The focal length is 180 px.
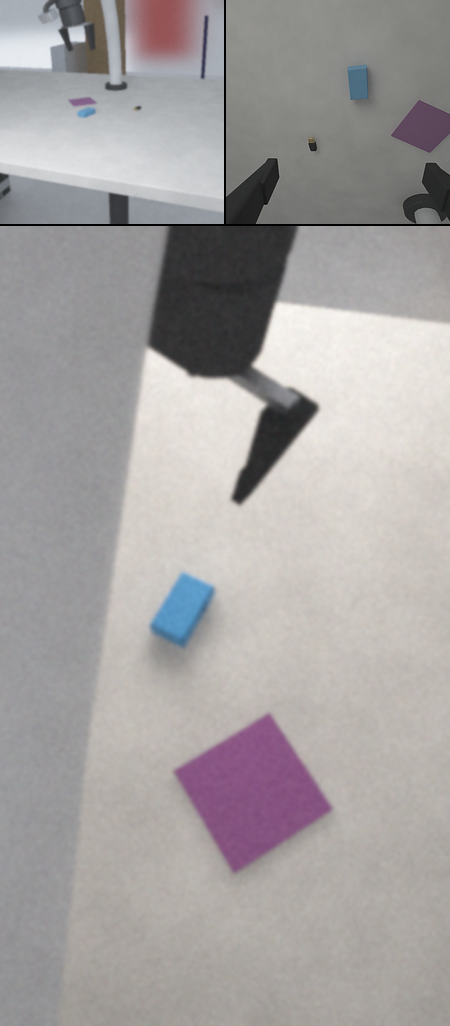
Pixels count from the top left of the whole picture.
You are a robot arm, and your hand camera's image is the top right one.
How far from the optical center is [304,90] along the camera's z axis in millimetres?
311

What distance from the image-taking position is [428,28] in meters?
0.247

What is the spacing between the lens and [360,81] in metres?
0.276

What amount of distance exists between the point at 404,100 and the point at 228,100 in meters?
0.325

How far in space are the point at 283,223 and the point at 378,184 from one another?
1.135 ft

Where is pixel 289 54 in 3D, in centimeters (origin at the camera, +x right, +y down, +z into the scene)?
(-7.8, -9.2, 28.2)

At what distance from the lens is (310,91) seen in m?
0.311

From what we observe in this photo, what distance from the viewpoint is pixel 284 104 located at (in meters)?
0.329

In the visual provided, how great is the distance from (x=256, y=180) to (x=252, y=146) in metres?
0.339

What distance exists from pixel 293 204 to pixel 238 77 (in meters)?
0.369

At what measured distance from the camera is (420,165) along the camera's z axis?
370mm

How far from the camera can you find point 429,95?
29.4cm

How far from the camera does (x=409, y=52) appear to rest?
0.265m

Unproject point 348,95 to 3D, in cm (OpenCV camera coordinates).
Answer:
(1.8, -2.8, 30.8)

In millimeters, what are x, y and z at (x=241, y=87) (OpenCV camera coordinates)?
(-178, -46, 320)

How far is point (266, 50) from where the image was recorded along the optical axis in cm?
28.2
